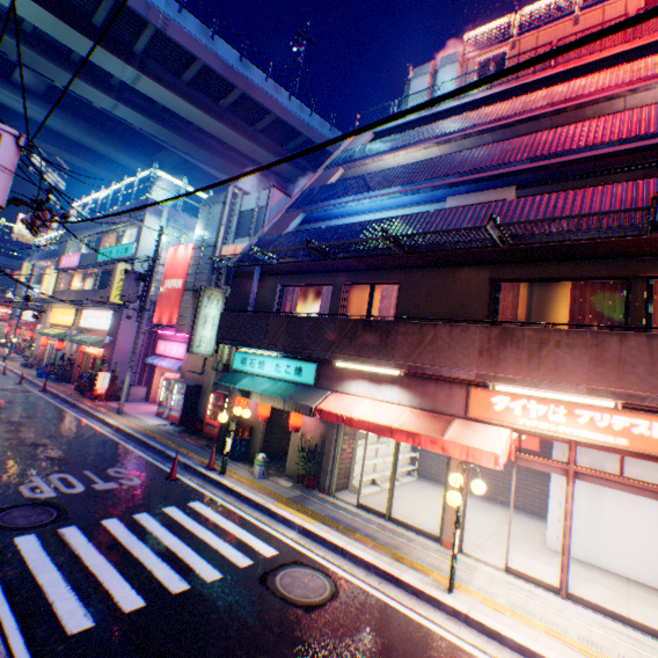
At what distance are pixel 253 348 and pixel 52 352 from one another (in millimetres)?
26522

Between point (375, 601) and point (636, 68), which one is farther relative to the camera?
point (636, 68)

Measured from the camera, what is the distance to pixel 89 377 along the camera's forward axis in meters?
22.1

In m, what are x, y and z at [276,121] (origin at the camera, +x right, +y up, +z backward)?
(-4.74, 18.61, -32.30)

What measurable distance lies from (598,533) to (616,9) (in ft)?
61.6

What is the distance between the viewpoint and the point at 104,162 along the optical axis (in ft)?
152

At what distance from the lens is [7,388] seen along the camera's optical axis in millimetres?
21335

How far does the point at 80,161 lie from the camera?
44.8 meters

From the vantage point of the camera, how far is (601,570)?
9.77m

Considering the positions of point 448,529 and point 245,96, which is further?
point 245,96

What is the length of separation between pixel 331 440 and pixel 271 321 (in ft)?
14.4

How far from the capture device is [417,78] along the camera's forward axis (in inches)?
744

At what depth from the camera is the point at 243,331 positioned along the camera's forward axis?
13381mm

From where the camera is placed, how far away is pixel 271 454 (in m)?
15.8

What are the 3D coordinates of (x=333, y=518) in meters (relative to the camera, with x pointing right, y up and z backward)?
(0.09, -5.04, -10.12)

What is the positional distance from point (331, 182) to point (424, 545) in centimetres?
1455

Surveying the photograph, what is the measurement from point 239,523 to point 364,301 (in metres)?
7.44

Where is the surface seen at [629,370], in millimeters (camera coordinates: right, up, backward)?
(5317, -711, -6726)

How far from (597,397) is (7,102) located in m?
51.1

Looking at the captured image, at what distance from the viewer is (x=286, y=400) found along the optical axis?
11.9 metres

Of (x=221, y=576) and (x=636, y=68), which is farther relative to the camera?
(x=636, y=68)

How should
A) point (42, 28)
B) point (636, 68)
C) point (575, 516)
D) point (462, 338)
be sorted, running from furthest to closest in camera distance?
point (42, 28), point (636, 68), point (575, 516), point (462, 338)

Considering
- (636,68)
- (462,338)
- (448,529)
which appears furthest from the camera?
(636,68)
